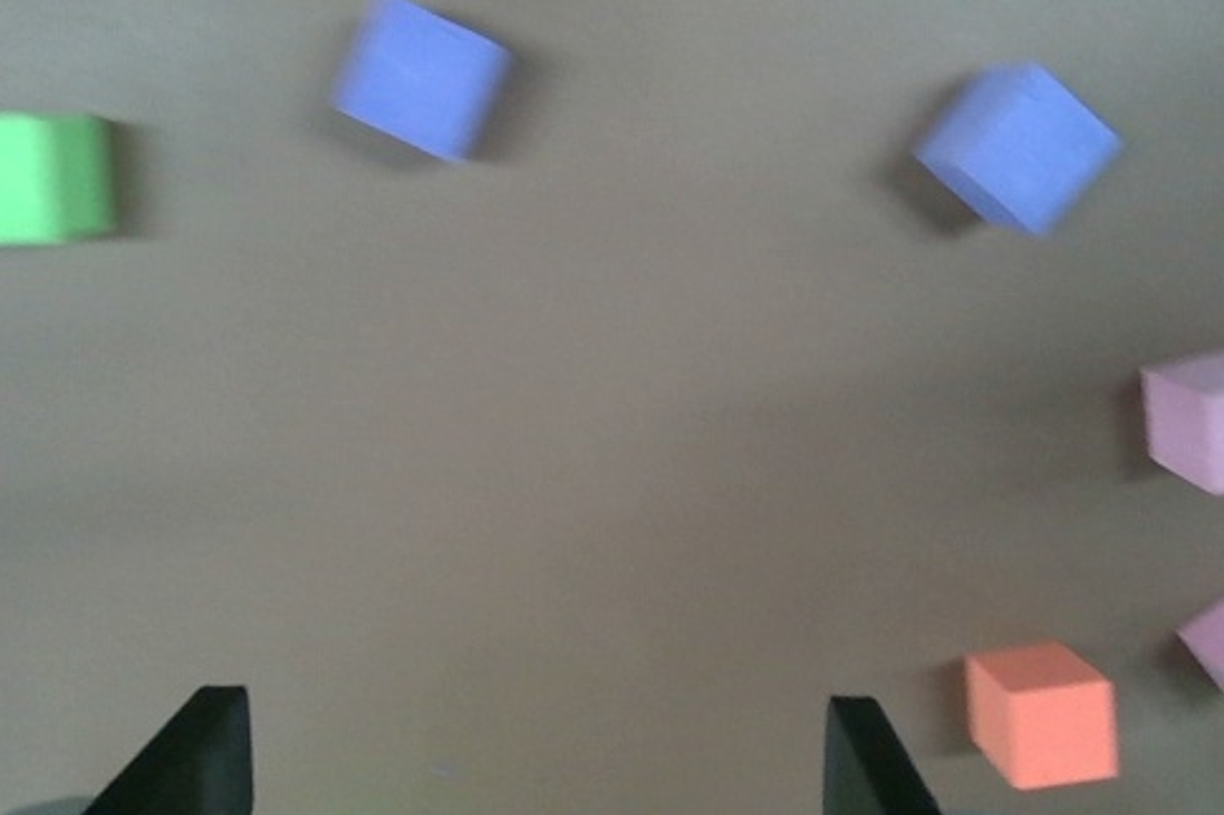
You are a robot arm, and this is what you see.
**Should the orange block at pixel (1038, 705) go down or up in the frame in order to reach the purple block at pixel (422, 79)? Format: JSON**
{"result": "up"}

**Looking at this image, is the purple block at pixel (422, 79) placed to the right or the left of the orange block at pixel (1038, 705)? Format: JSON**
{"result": "left"}

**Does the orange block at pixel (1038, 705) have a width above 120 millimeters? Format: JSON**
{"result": false}

